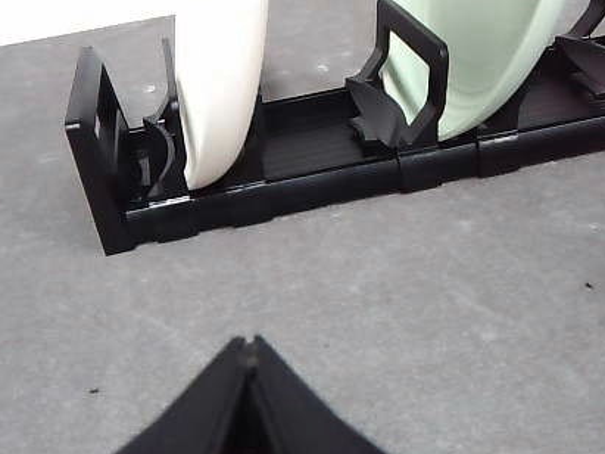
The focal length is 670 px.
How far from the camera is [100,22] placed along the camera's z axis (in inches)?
28.16

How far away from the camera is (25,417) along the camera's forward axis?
269 millimetres

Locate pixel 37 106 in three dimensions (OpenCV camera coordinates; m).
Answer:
(-0.222, -0.101, 0.545)

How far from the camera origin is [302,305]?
31.0 centimetres

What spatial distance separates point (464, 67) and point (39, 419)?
285mm

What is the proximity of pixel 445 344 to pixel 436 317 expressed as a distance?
1.6 centimetres

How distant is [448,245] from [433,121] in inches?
2.89

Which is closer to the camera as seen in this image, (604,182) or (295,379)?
(295,379)

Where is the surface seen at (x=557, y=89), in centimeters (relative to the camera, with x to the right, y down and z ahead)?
(16.8, -9.2, 46.1)

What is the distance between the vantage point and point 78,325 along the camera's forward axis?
12.30 inches

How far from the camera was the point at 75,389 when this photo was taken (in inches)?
11.00

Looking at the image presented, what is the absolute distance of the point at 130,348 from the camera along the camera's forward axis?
0.974ft

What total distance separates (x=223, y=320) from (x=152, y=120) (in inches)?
7.04

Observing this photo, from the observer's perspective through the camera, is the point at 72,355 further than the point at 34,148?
No

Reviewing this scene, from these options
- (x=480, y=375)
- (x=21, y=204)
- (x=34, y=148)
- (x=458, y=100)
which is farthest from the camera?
(x=34, y=148)

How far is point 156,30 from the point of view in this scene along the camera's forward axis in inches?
26.70

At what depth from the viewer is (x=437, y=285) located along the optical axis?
0.314 meters
